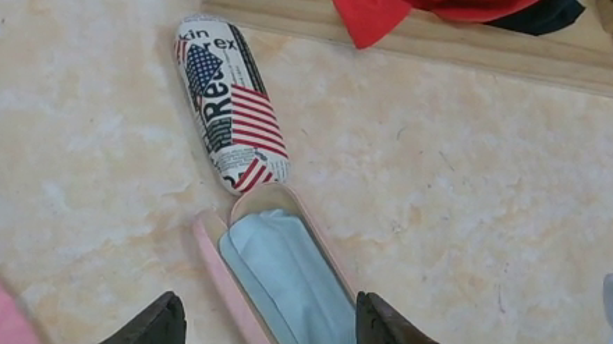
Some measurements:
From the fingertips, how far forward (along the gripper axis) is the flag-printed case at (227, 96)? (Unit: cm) ~27.1 cm
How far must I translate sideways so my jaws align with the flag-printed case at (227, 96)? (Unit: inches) 1.3 in left
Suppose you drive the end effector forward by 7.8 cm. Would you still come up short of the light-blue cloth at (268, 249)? yep
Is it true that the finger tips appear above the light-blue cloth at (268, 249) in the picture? nope
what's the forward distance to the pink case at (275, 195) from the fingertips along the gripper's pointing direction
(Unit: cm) ~20.4 cm
